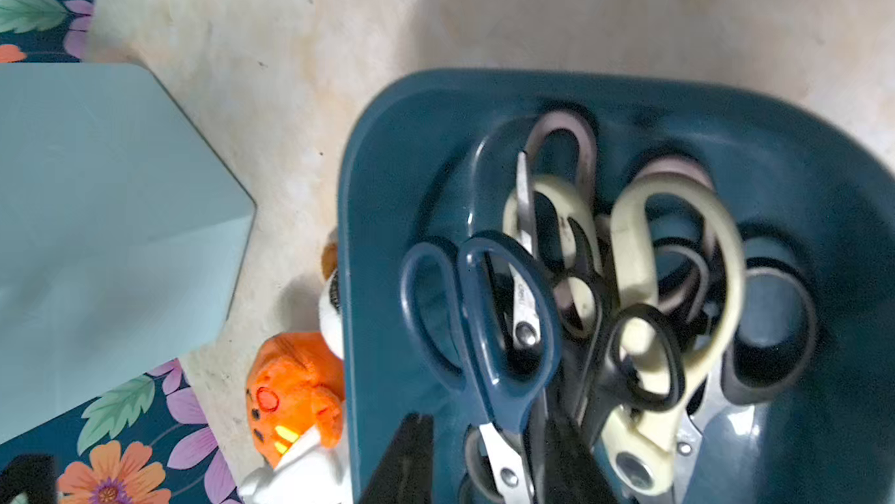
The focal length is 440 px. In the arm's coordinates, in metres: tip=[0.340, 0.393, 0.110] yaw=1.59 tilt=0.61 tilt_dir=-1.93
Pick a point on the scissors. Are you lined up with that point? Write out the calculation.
Scissors: pixel (497, 396)
Spot straight below the gripper: (581, 310)
Gap right in the picture ≈ -0.024 m
Gap up in the picture ≈ -0.032 m
Picture right, in the arm's axes = (cos(yaw), sin(yaw)) = (cos(1.59), sin(1.59)) = (-0.019, 1.000)
Picture up, in the arm's axes = (-sin(yaw), cos(yaw)) = (-1.000, -0.019)
Move = gap right * picture right + gap up * picture up = -0.024 * (-0.019, 1.000) + (-0.032) * (-1.000, -0.019) = (0.032, -0.023) m
Target = tip + move = (0.340, 0.393) + (0.032, -0.023) = (0.372, 0.370) m
Distance to move = sqrt(0.032^2 + (-0.023)^2) = 0.039 m
Lined up (within 0.02 m)? 0.039 >= 0.02, so no
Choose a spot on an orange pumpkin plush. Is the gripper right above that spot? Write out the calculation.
Orange pumpkin plush: pixel (293, 390)
Spot straight below the gripper: (581, 310)
Gap right in the picture ≈ -0.144 m
Gap up in the picture ≈ -0.077 m
Picture right, in the arm's axes = (cos(yaw), sin(yaw)) = (cos(1.59), sin(1.59)) = (-0.019, 1.000)
Picture up, in the arm's axes = (-sin(yaw), cos(yaw)) = (-1.000, -0.019)
Move = gap right * picture right + gap up * picture up = -0.144 * (-0.019, 1.000) + (-0.077) * (-1.000, -0.019) = (0.080, -0.143) m
Target = tip + move = (0.340, 0.393) + (0.080, -0.143) = (0.420, 0.250) m
Distance to move = sqrt(0.080^2 + (-0.143)^2) = 0.164 m
Lined up (within 0.02 m)? 0.164 >= 0.02, so no
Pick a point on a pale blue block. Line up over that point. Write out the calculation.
Pale blue block: pixel (45, 216)
Spot straight below the gripper: (581, 310)
Gap right in the picture ≈ -0.259 m
Gap up in the picture ≈ 0.005 m
Picture right, in the arm's axes = (cos(yaw), sin(yaw)) = (cos(1.59), sin(1.59)) = (-0.019, 1.000)
Picture up, in the arm's axes = (-sin(yaw), cos(yaw)) = (-1.000, -0.019)
Move = gap right * picture right + gap up * picture up = -0.259 * (-0.019, 1.000) + 0.005 * (-1.000, -0.019) = (0.000, -0.259) m
Target = tip + move = (0.340, 0.393) + (0.000, -0.259) = (0.340, 0.134) m
Distance to move = sqrt(0.000^2 + (-0.259)^2) = 0.259 m
Already lined up (within 0.02 m)? 0.259 >= 0.02, so no
